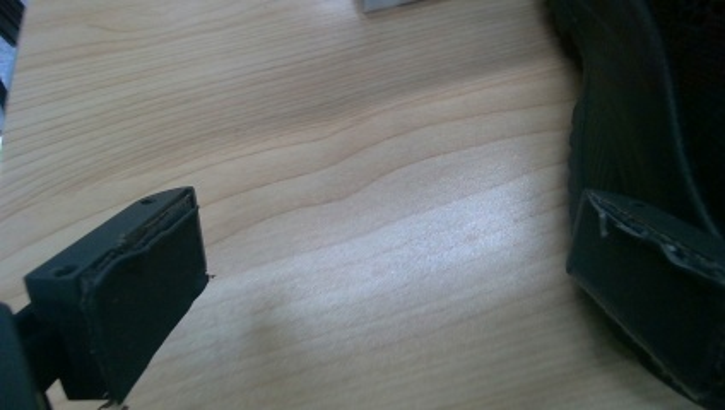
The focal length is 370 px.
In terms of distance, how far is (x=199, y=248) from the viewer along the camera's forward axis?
8.5cm

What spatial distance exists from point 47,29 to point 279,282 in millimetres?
176

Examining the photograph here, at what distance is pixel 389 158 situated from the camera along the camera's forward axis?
0.459 ft

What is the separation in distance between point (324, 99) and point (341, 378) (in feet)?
0.345

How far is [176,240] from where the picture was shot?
0.251 feet

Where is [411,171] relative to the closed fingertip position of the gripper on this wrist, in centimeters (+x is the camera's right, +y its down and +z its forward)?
(0.8, -1.4, 2.5)

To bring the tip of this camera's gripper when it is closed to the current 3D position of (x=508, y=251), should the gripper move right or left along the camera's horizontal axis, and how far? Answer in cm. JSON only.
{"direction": "right", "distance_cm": 3.8}

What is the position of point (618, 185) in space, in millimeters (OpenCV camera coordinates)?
(68, -5, 97)

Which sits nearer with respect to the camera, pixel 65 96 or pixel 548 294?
pixel 548 294

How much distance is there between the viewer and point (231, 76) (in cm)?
16.1

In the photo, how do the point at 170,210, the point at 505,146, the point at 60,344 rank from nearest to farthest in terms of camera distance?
the point at 60,344 → the point at 170,210 → the point at 505,146

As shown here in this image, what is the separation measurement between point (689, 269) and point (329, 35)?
0.518 ft

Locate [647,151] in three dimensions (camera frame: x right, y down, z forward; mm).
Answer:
(68, -13, 89)

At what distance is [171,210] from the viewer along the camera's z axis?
0.253ft

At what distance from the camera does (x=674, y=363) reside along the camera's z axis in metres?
0.064

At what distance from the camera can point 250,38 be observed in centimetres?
17.1

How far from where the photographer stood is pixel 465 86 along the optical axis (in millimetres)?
154

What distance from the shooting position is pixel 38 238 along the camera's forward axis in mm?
130

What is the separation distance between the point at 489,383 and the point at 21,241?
0.162m

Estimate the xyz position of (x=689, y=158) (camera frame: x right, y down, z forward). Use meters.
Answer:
(0.071, -0.010, 0.080)

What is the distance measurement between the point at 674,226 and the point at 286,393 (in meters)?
0.101

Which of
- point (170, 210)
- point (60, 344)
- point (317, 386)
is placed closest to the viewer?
point (60, 344)

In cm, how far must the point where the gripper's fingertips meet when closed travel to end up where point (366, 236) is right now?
1.9

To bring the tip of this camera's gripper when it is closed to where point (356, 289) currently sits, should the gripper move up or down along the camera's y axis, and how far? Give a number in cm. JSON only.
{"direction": "down", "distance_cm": 2.5}

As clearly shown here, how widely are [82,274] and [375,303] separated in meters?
0.079

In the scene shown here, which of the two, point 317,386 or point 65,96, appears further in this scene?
point 65,96
